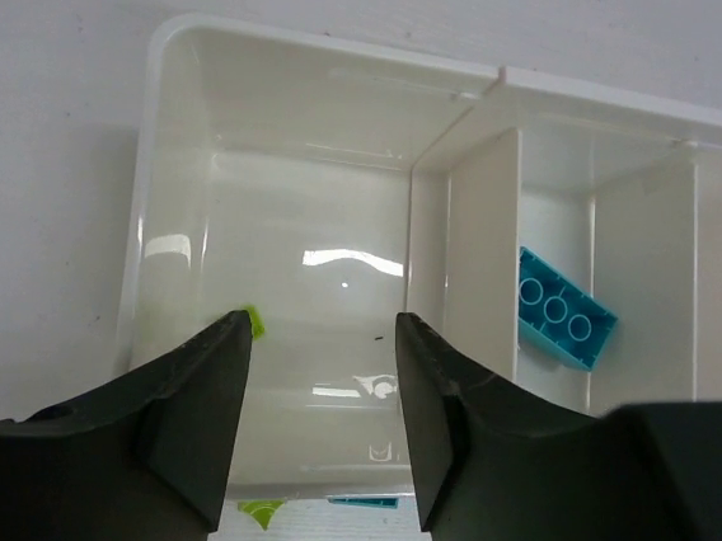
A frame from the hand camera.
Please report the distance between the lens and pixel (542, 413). From the lens, pixel (542, 413) is about 0.074 m away.
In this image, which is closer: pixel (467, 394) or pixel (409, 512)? Of pixel (467, 394) and pixel (409, 512), the one in front from the camera's view is pixel (467, 394).
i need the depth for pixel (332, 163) From the lens, pixel (332, 163) is about 0.247 m away.
